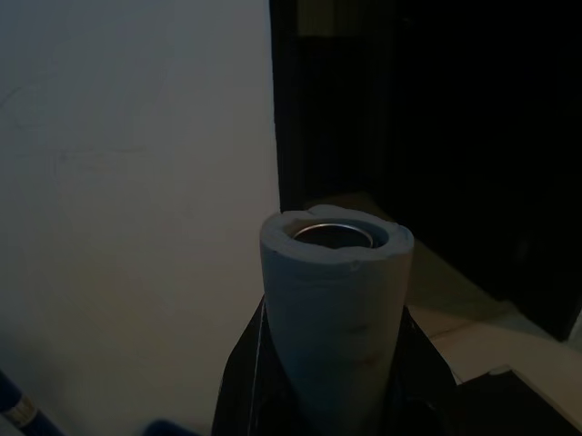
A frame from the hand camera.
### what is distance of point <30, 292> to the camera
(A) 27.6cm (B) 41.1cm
B

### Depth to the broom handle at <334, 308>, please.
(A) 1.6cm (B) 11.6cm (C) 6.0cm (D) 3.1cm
C

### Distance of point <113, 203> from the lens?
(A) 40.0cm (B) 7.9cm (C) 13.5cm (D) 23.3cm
A

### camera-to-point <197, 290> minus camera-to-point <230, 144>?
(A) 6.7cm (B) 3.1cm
A

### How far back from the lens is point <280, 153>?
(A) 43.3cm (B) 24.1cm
A

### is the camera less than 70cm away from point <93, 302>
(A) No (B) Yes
B

